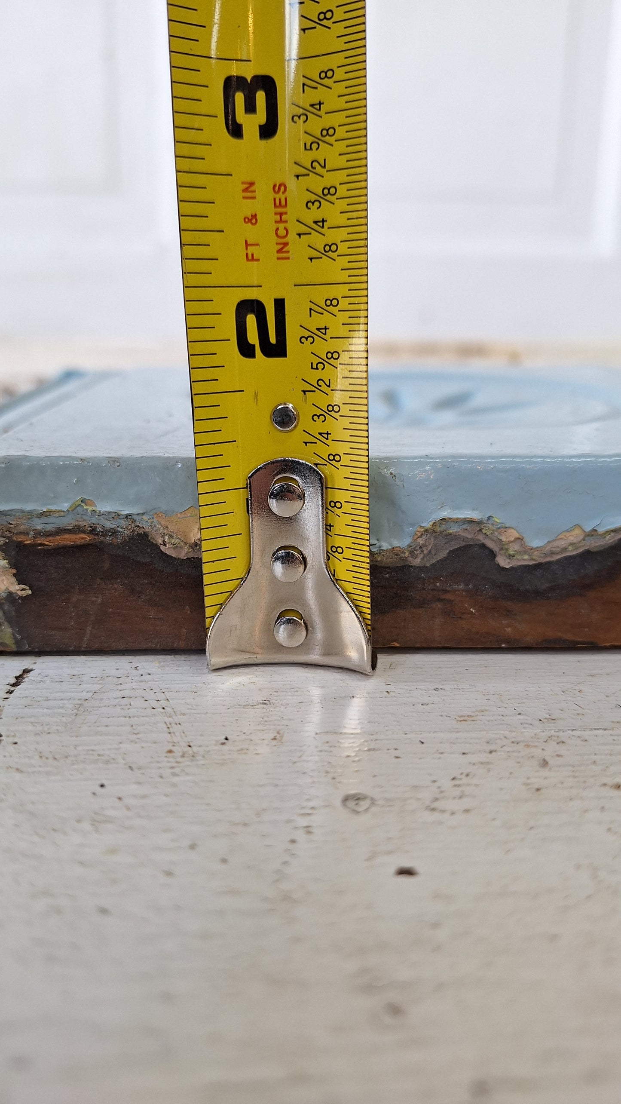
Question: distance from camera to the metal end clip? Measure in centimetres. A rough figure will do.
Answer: 12 cm

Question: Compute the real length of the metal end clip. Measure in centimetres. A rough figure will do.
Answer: 3 cm

